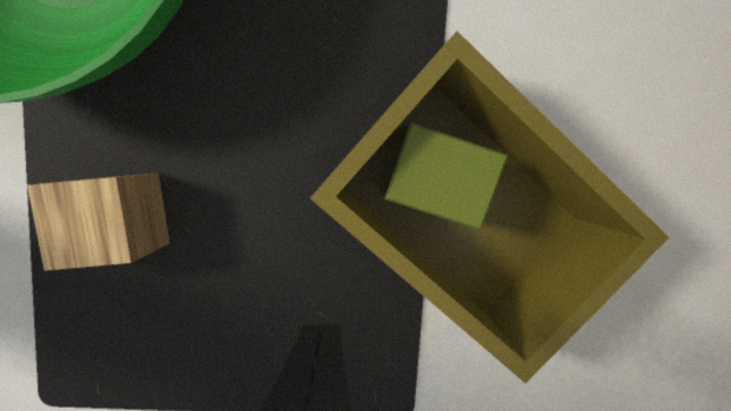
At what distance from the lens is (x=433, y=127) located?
0.223 meters

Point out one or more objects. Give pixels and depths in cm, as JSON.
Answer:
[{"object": "block", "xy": [99, 220], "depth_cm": 18.7}, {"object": "bin", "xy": [529, 229], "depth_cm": 23.3}]

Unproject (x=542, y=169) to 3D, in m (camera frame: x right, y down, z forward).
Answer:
(0.089, -0.018, 0.202)

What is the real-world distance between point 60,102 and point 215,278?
0.127 meters

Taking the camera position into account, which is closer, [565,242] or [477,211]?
[477,211]

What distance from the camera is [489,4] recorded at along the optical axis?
0.722 feet

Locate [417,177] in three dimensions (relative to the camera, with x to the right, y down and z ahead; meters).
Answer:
(0.024, -0.013, 0.184)

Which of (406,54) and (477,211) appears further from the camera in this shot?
(406,54)

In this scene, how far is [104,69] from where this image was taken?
16.2cm

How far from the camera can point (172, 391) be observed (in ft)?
0.795

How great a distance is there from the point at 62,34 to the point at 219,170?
0.337 feet

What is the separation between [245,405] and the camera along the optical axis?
0.245m

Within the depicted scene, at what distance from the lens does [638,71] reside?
0.746 ft

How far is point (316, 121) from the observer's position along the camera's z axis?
22.4 centimetres

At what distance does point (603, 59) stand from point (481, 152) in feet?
0.353

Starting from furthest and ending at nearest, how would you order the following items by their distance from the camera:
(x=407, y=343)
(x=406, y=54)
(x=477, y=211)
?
(x=407, y=343) > (x=406, y=54) > (x=477, y=211)

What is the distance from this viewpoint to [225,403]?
24.4cm

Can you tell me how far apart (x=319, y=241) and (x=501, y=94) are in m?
0.126
